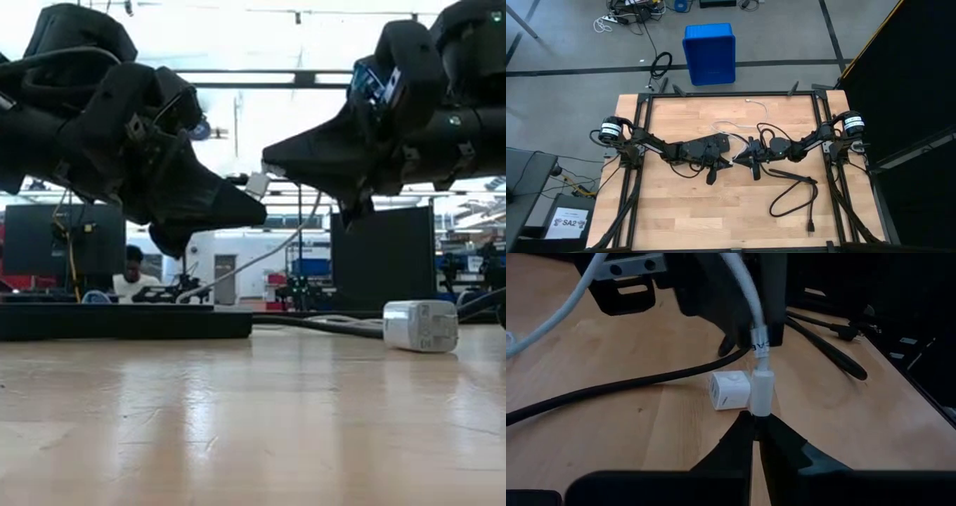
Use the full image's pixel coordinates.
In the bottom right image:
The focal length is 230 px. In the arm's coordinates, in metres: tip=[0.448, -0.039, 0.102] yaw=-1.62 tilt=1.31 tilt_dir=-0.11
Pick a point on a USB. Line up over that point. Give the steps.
USB: at (760, 390)
Going straight down, the gripper lands at: (754, 421)
Offset right in the image ≈ -0.004 m
Offset up in the image ≈ -0.004 m
Image right, in the arm's axes = (cos(yaw), sin(yaw)) = (cos(-1.62), sin(-1.62)) = (-0.049, -0.999)
Image up, in the arm's axes = (-sin(yaw), cos(yaw)) = (0.999, -0.049)
Move = offset right × image right + offset up × image up = -0.004 × (-0.049, -0.999) + (-0.004) × (0.999, -0.049) = (-0.004, 0.004) m
New position = tip + move = (0.448, -0.039) + (-0.004, 0.004) = (0.444, -0.035) m
Distance to move = √((-0.004)² + 0.004²) = 0.006 m
Lined up before the move (within 0.02 m)? 0.006 < 0.02, so yes
